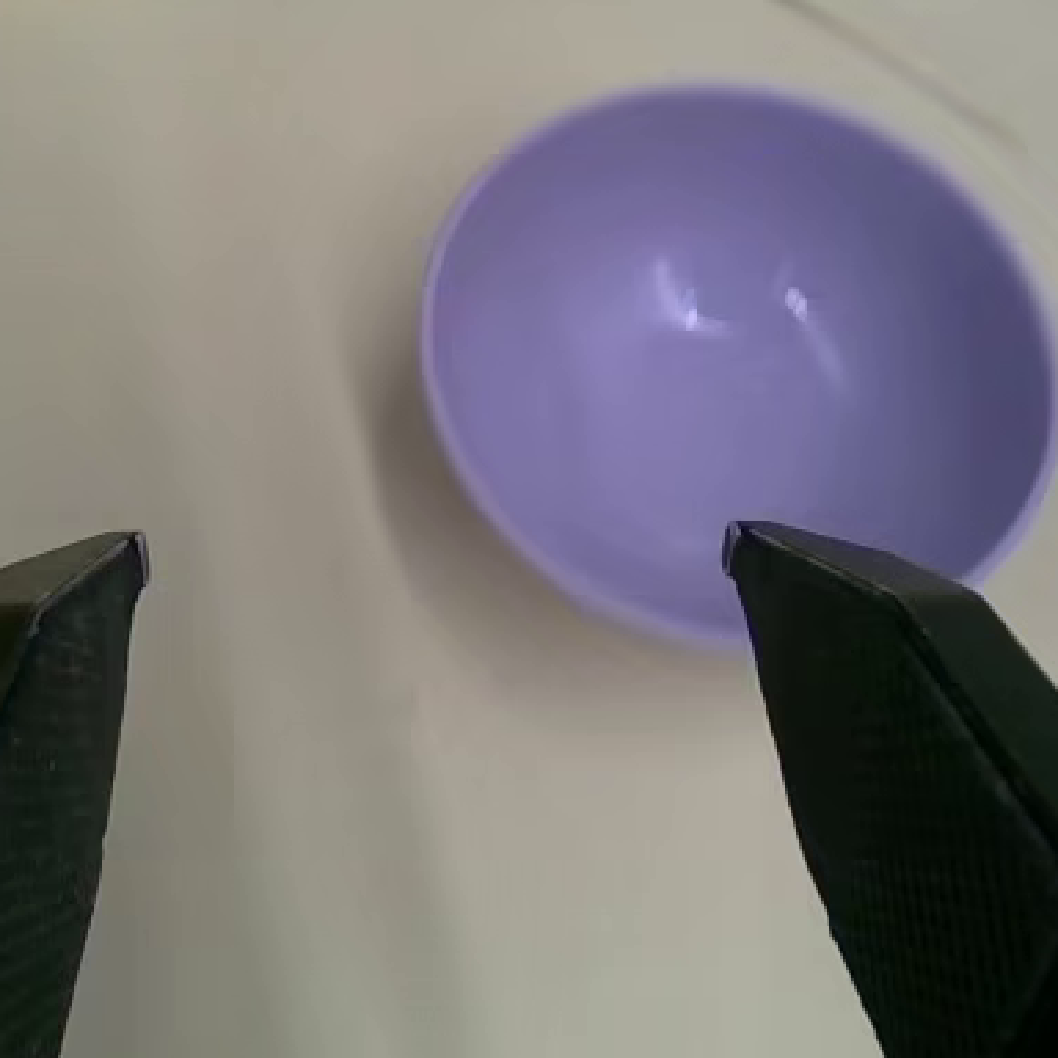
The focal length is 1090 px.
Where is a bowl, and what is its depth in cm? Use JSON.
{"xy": [714, 309], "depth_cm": 26.8}
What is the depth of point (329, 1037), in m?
0.218
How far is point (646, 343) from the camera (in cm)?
26.4
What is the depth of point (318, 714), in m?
0.244
